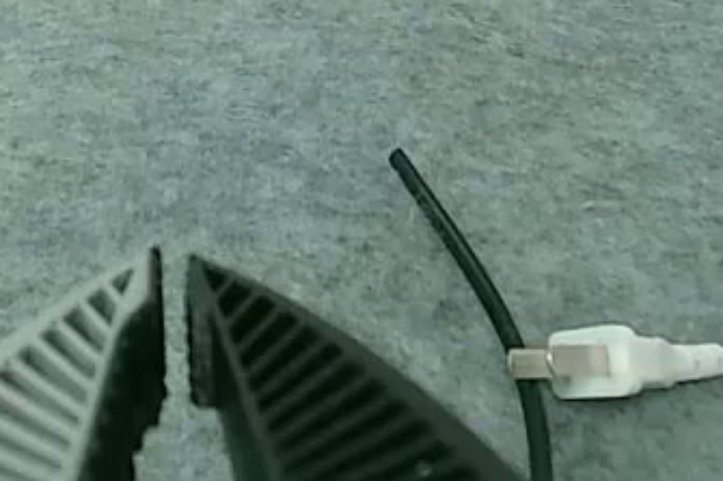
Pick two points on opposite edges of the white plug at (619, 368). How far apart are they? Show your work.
Real span ≈ 1.5 cm
Edge pixels: (619, 326), (619, 397)
Span in the image = 397 - 326 = 71 px
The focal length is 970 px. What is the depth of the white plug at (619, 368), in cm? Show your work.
Distance = focal length * real span / span in the image = 970 * 1.5 / 71 = 20.5 cm
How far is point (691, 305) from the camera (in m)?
0.247
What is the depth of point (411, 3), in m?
0.356
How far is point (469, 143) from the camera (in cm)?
29.3
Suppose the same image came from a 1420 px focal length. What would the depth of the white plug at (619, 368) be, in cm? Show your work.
Distance = focal length * real span / span in the image = 1420 * 1.5 / 71 = 30.0 cm
